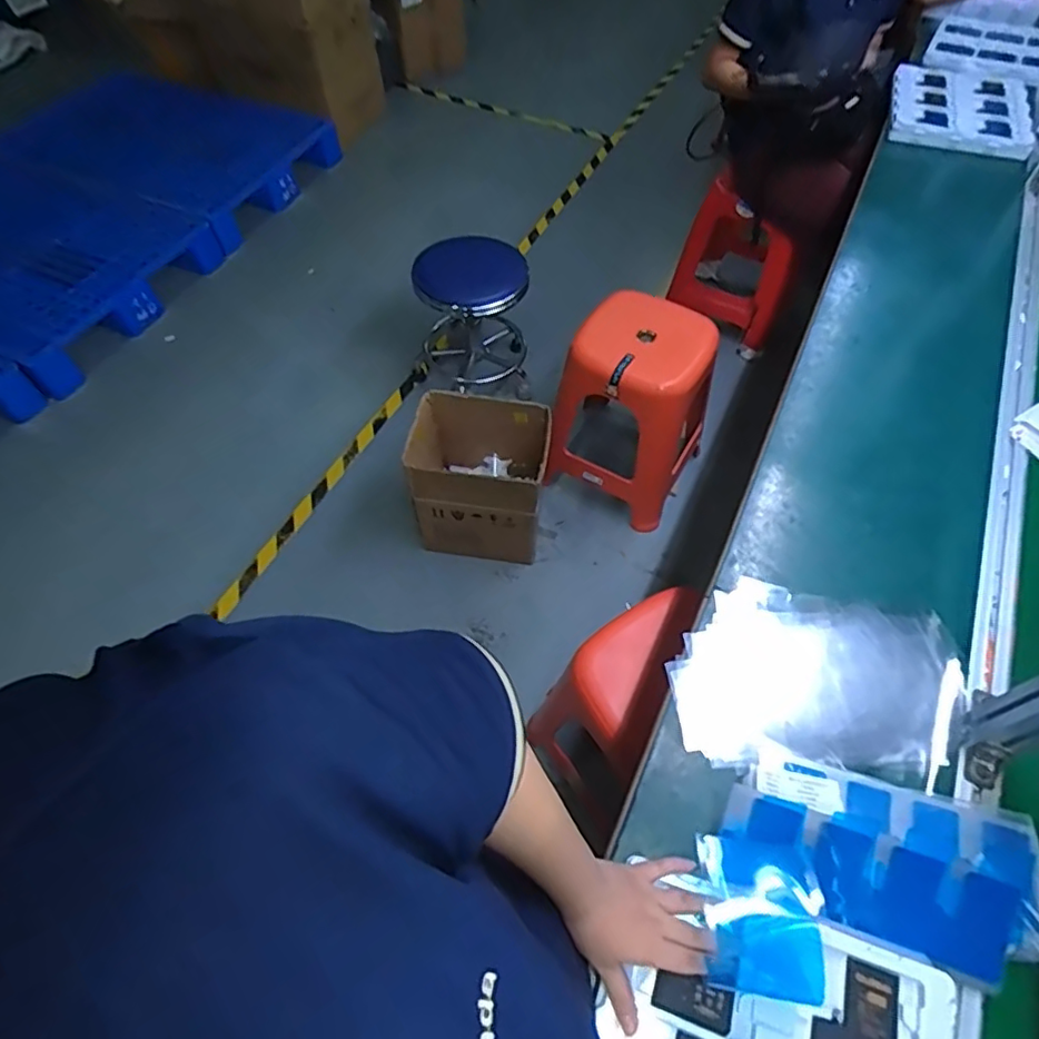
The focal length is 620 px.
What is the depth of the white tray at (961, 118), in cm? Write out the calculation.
Opposite edges: (891, 101), (1032, 121)
Real size ≈ 31.4 cm
Size in the image = √((1032 - 891)² + (121 - 101)²) = 142 px
Depth = focal length × real size / size in the image = 620 × 31.4 / 142 = 137.1 cm
